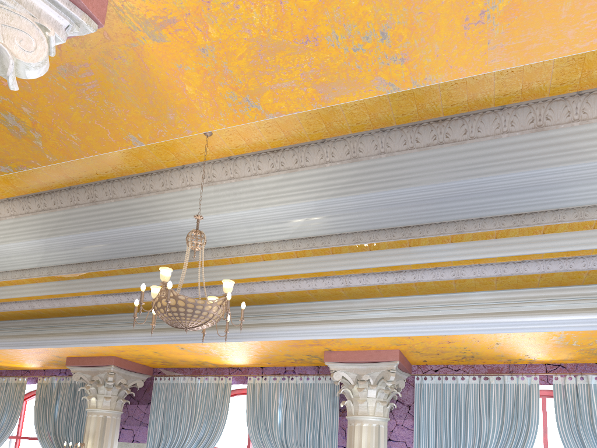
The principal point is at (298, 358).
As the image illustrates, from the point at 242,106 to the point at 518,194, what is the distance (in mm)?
3631

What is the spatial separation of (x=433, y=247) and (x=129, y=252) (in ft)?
13.0

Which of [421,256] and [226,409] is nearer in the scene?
[421,256]

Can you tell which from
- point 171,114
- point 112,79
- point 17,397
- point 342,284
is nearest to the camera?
point 112,79

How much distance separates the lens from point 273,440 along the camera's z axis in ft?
26.4

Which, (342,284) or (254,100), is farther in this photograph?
(342,284)

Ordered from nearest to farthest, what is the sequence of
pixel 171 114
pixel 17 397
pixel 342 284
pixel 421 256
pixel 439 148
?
pixel 171 114, pixel 439 148, pixel 421 256, pixel 342 284, pixel 17 397

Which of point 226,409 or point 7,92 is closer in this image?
point 7,92

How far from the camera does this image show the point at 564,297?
550 cm

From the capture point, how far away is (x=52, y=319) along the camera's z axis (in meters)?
8.37

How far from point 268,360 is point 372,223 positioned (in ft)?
10.3

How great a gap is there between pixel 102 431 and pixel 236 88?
7.54 metres

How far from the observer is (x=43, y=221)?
6.65 m

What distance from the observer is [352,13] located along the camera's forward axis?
170 centimetres

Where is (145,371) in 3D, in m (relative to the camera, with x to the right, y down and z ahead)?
(-2.79, 0.25, 9.11)

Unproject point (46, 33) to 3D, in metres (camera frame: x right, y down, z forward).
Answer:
(-0.77, -0.99, 1.52)

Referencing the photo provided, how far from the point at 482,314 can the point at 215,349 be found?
147 inches

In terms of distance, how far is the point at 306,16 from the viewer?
68.1 inches

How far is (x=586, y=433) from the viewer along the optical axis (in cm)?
648

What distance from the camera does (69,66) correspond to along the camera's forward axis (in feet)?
6.63

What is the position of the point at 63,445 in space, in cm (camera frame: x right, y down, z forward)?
(-452, 168, 960)

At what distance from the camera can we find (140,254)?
666 cm

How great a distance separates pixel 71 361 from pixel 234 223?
4.53 m
